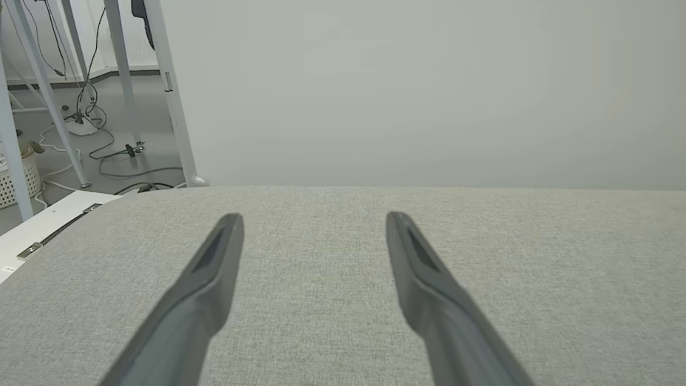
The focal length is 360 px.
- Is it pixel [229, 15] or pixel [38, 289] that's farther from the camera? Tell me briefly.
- Pixel [229, 15] is further away.
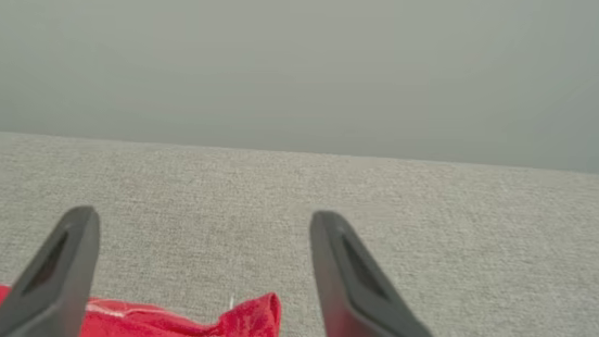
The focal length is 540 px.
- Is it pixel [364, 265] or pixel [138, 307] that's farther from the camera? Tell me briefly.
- Pixel [138, 307] is further away.
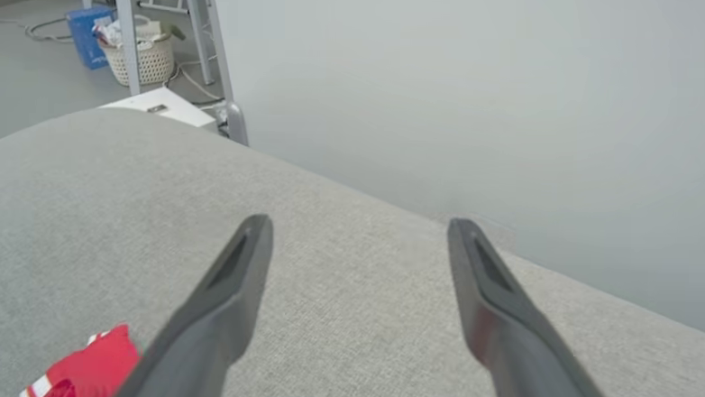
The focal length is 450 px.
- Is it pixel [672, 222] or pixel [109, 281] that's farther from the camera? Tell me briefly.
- Pixel [672, 222] is further away.
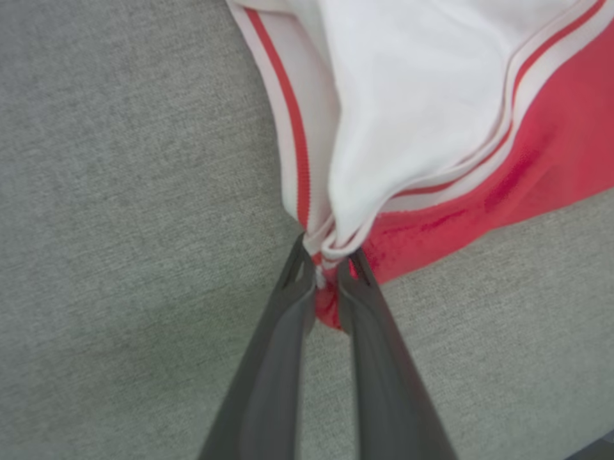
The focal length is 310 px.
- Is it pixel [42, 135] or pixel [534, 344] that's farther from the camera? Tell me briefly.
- Pixel [534, 344] is further away.
